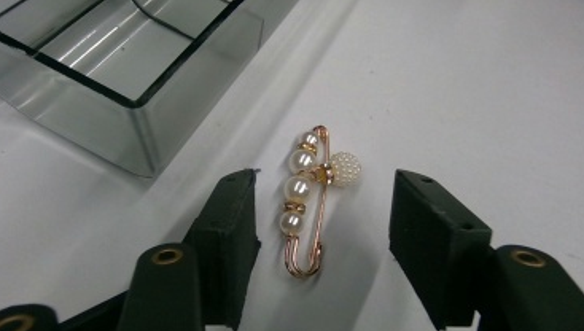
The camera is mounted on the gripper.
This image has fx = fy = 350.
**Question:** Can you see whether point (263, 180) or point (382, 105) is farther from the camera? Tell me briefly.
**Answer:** Seen from the camera, of point (263, 180) and point (382, 105) the further one is point (382, 105).

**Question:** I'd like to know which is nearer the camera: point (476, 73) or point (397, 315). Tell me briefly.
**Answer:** Point (476, 73) and point (397, 315) differ in depth, and the closer of them is point (397, 315).

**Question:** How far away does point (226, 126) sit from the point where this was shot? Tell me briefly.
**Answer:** Along the camera's viewing axis, point (226, 126) is 13.0 centimeters out.

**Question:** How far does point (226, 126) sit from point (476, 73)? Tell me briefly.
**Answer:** Measured point to point, point (476, 73) and point (226, 126) are 12.6 centimeters apart.

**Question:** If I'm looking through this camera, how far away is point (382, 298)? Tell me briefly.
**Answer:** Point (382, 298) has a depth from the camera of 11.1 centimeters.

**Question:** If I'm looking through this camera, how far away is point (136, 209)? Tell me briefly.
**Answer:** The depth of point (136, 209) is 11.0 centimeters.

